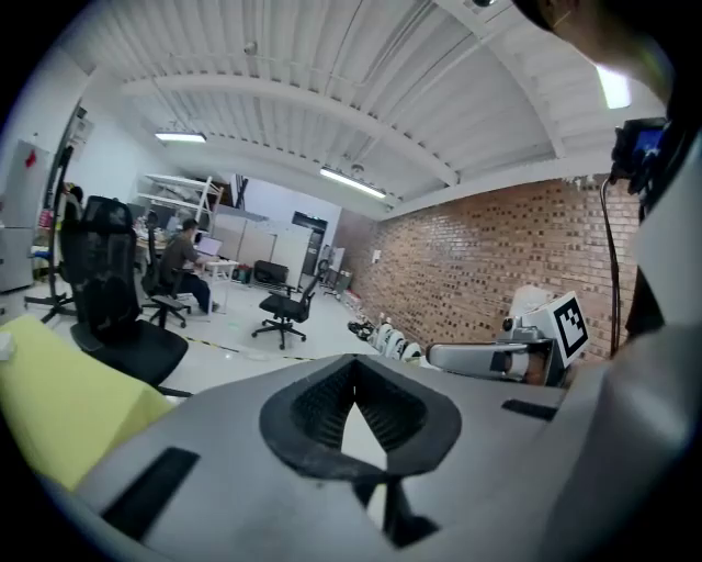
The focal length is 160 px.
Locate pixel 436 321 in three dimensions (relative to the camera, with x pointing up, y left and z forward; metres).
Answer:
(-0.610, -1.074, 1.940)

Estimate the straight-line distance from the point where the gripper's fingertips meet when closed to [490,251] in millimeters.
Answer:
2035

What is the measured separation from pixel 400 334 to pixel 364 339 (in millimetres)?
663

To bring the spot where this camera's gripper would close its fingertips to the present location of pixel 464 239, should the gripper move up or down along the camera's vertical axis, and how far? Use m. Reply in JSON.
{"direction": "up", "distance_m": 0.474}

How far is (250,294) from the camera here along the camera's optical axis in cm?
307.8

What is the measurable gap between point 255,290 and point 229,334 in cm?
200.9

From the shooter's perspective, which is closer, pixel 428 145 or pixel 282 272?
pixel 428 145

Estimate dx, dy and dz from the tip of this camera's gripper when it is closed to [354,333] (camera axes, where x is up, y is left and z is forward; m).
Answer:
(-1.007, -0.045, 2.724)

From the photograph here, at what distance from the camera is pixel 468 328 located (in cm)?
151.2

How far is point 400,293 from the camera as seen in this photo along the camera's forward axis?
2.734m

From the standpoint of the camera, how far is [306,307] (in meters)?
1.945

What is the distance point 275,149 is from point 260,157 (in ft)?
1.248

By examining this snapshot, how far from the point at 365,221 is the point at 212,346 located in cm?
481.5

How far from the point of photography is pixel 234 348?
141.0 centimetres

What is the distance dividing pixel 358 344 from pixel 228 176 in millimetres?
5319

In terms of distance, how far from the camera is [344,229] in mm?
5734

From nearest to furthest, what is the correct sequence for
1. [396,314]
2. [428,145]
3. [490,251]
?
[490,251], [428,145], [396,314]

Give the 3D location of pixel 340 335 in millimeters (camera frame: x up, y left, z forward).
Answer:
(-1007, 183, 2588)

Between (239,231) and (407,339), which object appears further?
(239,231)

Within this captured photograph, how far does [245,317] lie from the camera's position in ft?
6.924

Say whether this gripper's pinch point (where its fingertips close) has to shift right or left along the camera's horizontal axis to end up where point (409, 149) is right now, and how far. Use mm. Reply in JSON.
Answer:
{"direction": "right", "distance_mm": 738}

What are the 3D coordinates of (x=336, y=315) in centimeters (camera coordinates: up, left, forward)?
(-91.2, 33.8, 350.1)

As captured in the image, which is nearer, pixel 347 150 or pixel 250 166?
pixel 347 150

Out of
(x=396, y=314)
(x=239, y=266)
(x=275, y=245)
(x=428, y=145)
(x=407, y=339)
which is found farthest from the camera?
(x=275, y=245)

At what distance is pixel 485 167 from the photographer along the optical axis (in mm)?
1644

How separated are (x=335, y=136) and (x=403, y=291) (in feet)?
8.755

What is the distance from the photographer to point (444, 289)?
6.405 feet
